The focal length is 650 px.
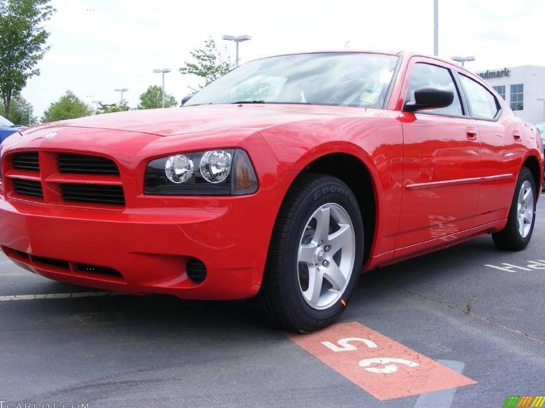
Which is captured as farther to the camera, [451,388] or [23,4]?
[23,4]

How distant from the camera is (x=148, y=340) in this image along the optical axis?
311 cm

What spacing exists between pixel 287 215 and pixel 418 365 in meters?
0.88

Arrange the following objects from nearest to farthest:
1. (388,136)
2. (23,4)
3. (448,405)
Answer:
1. (448,405)
2. (388,136)
3. (23,4)

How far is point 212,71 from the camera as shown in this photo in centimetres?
3317

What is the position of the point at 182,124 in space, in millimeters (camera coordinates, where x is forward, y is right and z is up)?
(3138, -434, 381)

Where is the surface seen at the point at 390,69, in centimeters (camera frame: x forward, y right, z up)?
(417, 75, 86)

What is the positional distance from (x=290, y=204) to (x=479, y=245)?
12.0 ft

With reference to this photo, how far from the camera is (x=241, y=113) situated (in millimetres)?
3460

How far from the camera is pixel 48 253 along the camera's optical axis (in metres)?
3.01

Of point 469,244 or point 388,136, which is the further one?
point 469,244

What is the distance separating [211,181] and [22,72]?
21860 mm

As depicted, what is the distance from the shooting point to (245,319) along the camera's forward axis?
347 cm

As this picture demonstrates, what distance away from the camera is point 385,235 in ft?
12.1

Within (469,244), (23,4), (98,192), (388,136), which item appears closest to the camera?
(98,192)

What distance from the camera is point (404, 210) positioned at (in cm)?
380

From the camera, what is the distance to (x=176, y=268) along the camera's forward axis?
2851 millimetres

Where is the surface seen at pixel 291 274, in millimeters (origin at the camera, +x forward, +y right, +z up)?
(3021, 86, -326)

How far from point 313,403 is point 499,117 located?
3650 mm

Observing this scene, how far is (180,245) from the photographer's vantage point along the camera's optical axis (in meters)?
2.75

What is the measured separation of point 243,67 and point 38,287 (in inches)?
85.6

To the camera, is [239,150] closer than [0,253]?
Yes

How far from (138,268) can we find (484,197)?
2.89 metres
